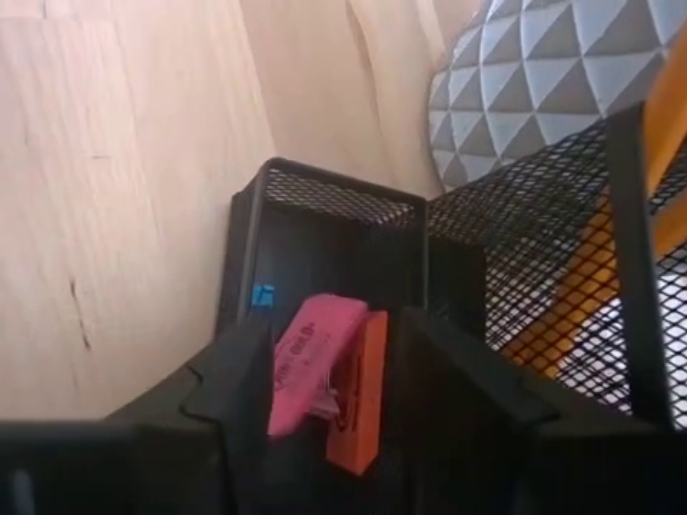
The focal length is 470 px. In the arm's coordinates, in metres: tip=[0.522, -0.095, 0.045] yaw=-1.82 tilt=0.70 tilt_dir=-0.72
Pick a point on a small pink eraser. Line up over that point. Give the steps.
Small pink eraser: at (329, 319)
Spot straight below the gripper: (270, 346)
Error right in the image ≈ 0.016 m
Error up in the image ≈ 0.008 m
Image right, in the arm's axes = (cos(yaw), sin(yaw)) = (cos(-1.82), sin(-1.82)) = (-0.247, -0.969)
Image up, in the arm's axes = (-sin(yaw), cos(yaw)) = (0.969, -0.247)
Move = error right * image right + error up * image up = 0.016 * (-0.247, -0.969) + 0.008 * (0.969, -0.247) = (0.004, -0.017) m
Target = tip + move = (0.522, -0.095) + (0.004, -0.017) = (0.526, -0.112) m
Distance to move = sqrt(0.004^2 + (-0.017)^2) = 0.017 m
Lined up before the move (within 0.02 m)? 0.017 < 0.02, so yes
